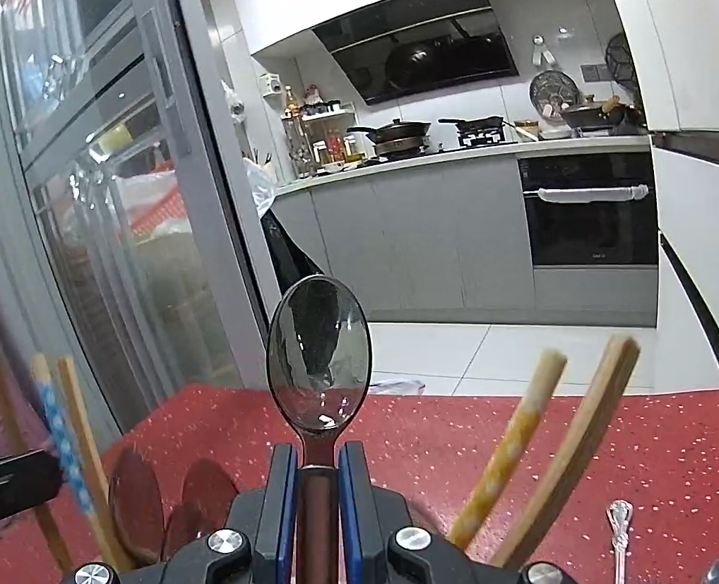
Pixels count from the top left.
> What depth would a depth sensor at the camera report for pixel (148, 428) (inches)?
21 inches
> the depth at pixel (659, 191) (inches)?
39 inches
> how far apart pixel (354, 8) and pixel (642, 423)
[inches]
89 inches
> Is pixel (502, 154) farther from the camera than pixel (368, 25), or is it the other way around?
pixel (368, 25)
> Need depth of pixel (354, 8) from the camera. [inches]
75 inches
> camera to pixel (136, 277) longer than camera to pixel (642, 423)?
yes
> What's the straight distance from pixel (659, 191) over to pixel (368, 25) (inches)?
69 inches
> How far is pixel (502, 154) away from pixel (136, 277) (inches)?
59 inches
